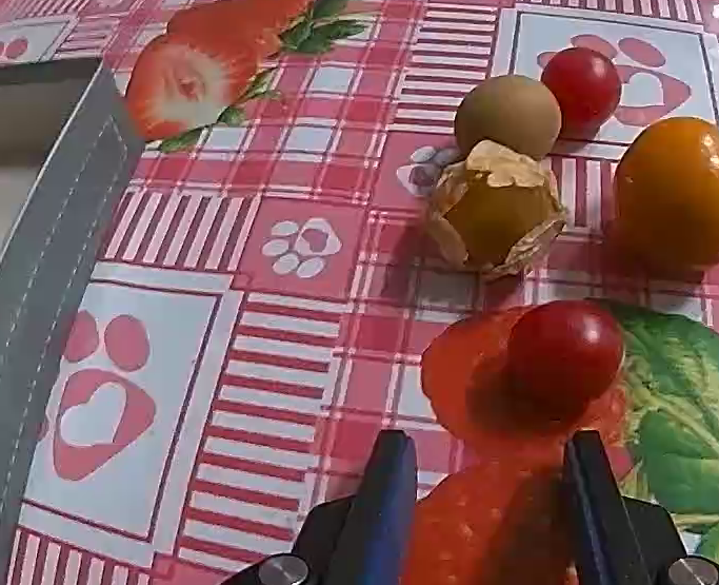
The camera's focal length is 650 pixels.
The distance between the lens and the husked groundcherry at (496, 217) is 13.4cm.
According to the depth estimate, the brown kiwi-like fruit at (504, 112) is 14.9cm from the camera.
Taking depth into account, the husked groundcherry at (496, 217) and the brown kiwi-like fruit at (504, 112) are 3.2cm apart.
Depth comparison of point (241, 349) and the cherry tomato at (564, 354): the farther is point (241, 349).
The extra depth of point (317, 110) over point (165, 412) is 4.4cm.
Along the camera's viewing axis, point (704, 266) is 13.2cm out.
